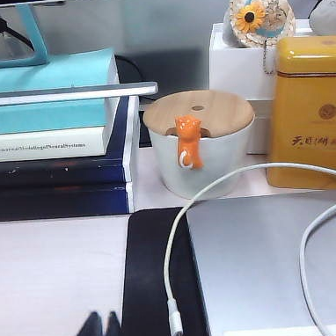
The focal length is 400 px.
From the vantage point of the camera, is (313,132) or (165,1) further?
(165,1)

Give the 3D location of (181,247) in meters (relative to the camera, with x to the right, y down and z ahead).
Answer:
(0.011, 0.065, 0.327)

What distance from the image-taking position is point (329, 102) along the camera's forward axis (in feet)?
1.167

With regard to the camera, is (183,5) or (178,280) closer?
(178,280)

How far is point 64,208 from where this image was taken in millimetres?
377

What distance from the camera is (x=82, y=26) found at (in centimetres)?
56.9

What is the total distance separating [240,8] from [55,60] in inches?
9.25

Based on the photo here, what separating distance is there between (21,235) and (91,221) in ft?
0.213

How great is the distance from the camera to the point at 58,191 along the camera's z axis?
372 millimetres

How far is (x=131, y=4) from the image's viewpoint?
55.9cm

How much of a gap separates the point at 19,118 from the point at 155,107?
5.24 inches

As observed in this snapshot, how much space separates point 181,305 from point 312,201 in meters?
0.147

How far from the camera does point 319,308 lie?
260mm

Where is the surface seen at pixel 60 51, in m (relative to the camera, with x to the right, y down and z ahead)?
(-0.159, -0.173, 0.584)

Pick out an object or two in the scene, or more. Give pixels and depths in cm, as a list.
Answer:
- yellow tin (330,111): 36.0 cm
- cup (198,150): 34.8 cm
- black mat (161,305): 28.8 cm

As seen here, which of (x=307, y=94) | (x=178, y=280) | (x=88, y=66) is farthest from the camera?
(x=88, y=66)

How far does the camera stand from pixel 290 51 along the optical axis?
0.350 m

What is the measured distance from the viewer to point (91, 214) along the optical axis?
1.248 feet
